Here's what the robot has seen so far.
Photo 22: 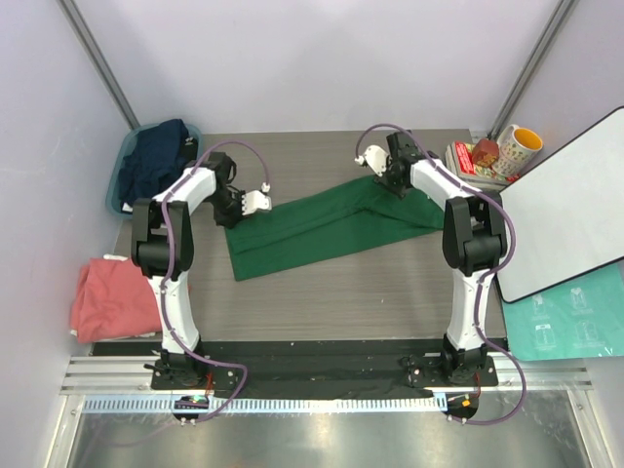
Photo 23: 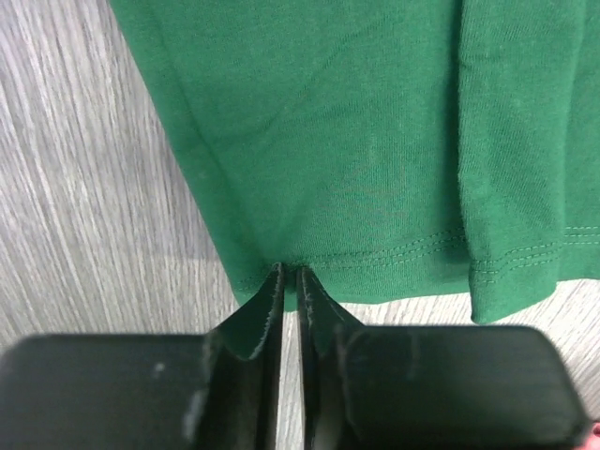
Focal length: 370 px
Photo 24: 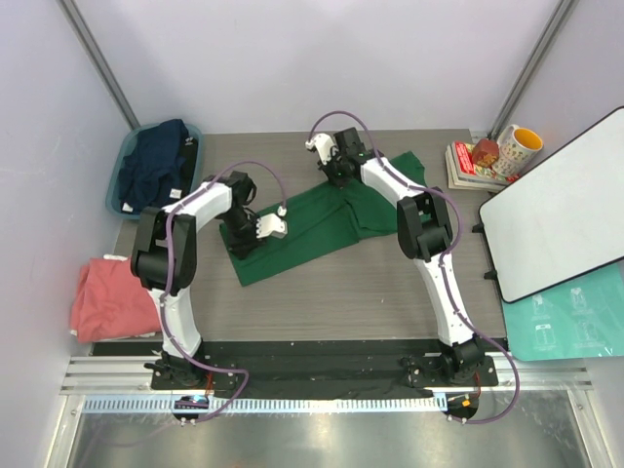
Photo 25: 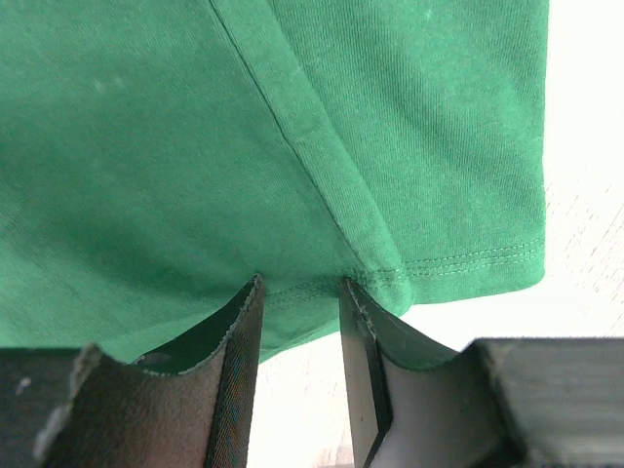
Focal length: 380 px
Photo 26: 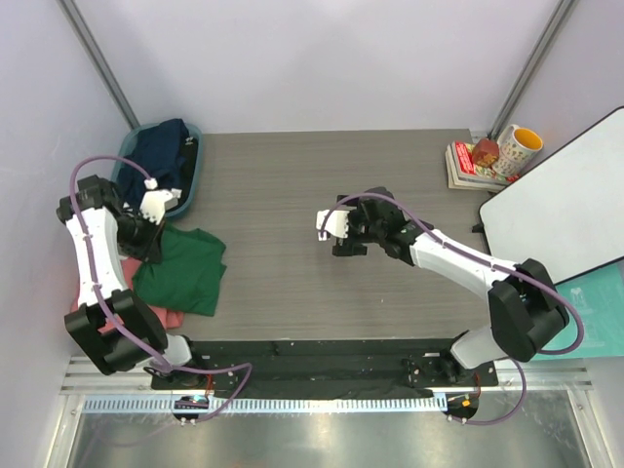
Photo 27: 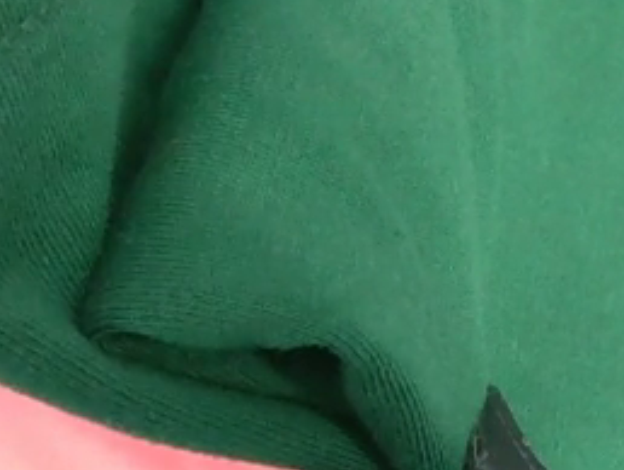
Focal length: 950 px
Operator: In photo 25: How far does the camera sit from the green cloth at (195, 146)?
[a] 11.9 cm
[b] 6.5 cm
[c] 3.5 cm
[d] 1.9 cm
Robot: [a] 11.9 cm
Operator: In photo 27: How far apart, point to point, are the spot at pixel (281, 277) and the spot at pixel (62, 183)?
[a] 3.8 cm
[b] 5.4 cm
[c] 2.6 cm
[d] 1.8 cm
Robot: [a] 3.8 cm
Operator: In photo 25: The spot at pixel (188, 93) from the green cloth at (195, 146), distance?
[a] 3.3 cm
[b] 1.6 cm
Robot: [b] 1.6 cm
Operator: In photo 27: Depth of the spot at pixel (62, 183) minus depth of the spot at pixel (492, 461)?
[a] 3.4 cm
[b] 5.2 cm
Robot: [a] 3.4 cm
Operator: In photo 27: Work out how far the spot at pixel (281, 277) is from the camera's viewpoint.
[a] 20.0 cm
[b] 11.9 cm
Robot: [b] 11.9 cm
